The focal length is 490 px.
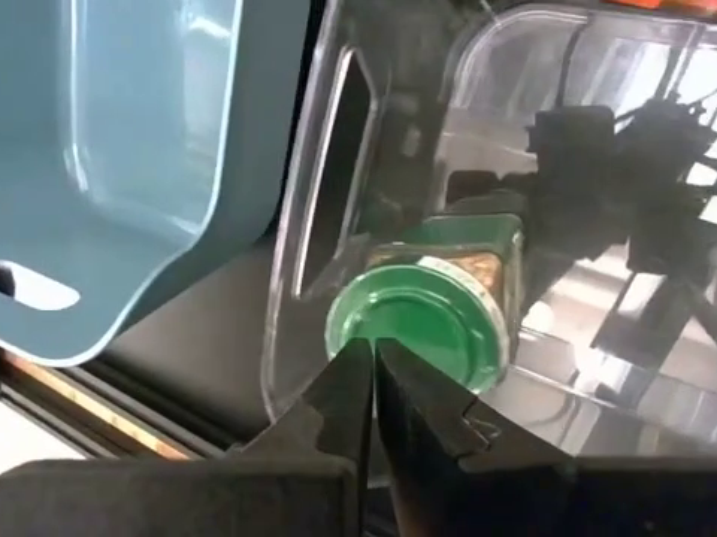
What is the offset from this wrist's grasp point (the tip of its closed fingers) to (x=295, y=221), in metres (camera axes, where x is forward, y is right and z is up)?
(0.023, -0.021, 0.033)

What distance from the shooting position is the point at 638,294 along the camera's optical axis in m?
0.200

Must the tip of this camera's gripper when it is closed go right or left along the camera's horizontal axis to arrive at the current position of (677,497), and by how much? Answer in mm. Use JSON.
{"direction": "right", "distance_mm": 20}

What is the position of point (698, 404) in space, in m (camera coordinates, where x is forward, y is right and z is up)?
(0.202, 0.137, -0.055)

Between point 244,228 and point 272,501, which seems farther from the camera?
point 244,228

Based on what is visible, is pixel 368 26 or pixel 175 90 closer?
pixel 368 26

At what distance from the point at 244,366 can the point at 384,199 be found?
0.440 feet

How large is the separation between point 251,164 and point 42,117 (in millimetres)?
167

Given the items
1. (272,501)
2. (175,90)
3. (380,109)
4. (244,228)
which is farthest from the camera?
(175,90)

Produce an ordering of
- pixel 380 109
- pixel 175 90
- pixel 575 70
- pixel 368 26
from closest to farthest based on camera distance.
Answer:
pixel 368 26 → pixel 380 109 → pixel 575 70 → pixel 175 90

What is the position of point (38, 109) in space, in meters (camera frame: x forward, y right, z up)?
(0.269, -0.187, 0.093)

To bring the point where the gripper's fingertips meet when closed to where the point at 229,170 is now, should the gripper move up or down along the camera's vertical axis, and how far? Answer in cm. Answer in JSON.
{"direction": "up", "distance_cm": 5.6}

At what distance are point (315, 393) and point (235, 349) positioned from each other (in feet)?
0.726

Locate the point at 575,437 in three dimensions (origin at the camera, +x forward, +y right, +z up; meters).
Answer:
(0.223, 0.098, -0.077)

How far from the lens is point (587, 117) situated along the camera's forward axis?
19.1 centimetres

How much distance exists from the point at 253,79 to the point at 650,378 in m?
0.199

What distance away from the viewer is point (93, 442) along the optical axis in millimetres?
337

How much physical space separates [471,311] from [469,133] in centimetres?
11.8

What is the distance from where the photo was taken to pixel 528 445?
0.203 ft

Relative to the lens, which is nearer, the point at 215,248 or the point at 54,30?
the point at 215,248

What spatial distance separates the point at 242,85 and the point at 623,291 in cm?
16.8

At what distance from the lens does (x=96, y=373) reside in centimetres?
32.7

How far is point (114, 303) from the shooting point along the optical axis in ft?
0.637

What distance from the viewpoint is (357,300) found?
4.69 inches

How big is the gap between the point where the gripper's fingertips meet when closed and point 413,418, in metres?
0.037

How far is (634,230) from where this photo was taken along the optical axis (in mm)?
195

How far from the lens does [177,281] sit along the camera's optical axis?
17.0 cm
